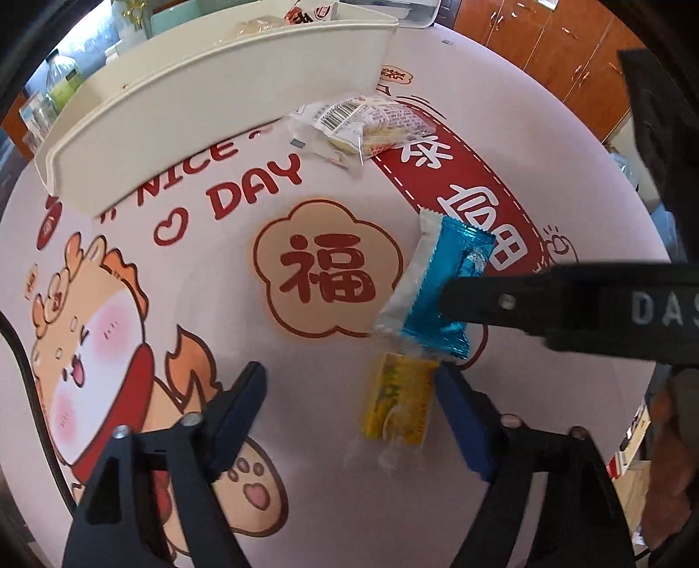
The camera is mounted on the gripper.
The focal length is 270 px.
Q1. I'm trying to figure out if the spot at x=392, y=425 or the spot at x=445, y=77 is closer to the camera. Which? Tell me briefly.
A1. The spot at x=392, y=425, it seems.

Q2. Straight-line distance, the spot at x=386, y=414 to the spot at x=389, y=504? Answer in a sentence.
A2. My estimate is 5.7cm.

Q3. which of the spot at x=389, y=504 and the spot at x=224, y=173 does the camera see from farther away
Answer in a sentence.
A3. The spot at x=224, y=173, it's more distant.

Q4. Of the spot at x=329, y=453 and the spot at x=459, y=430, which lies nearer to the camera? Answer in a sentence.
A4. The spot at x=459, y=430 is the nearer one.

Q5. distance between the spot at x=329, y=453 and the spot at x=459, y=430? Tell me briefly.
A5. roughly 6.7cm

